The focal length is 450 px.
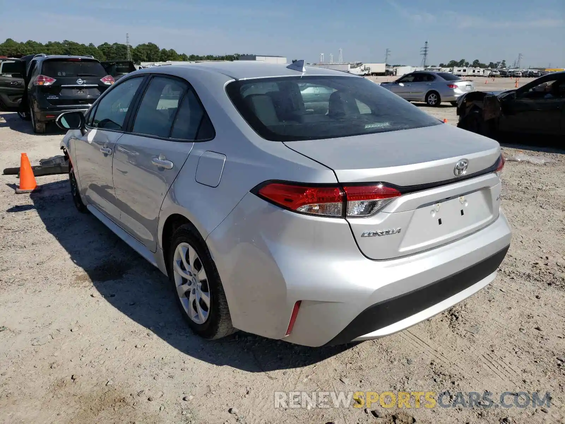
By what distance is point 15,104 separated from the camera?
41.1 feet

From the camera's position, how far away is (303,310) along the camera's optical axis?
2.22 metres

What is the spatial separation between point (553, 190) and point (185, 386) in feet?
18.9

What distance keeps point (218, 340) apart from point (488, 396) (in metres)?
1.63

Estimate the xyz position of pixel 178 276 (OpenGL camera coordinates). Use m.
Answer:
(-0.71, -0.44, -3.07)

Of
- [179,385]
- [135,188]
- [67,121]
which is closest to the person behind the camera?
[179,385]

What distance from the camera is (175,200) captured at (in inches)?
111

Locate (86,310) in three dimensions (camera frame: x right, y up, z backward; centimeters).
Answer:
(-145, -73, -337)

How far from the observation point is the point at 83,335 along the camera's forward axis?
3.05 meters

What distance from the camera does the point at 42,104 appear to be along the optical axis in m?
10.9

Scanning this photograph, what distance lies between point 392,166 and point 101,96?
348cm

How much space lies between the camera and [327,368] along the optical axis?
8.86 feet

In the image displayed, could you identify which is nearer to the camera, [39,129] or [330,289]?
[330,289]

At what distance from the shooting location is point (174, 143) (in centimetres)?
299

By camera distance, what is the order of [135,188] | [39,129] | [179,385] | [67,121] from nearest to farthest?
[179,385] < [135,188] < [67,121] < [39,129]

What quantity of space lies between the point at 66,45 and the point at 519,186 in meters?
88.6

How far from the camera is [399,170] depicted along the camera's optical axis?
213 cm

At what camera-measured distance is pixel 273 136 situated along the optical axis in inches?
96.7

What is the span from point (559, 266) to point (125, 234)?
3751 millimetres

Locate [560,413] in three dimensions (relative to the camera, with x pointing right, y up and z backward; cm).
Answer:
(141, -102, -230)

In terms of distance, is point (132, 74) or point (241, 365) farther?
point (132, 74)

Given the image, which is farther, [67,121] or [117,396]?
[67,121]

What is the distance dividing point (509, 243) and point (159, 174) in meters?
2.32
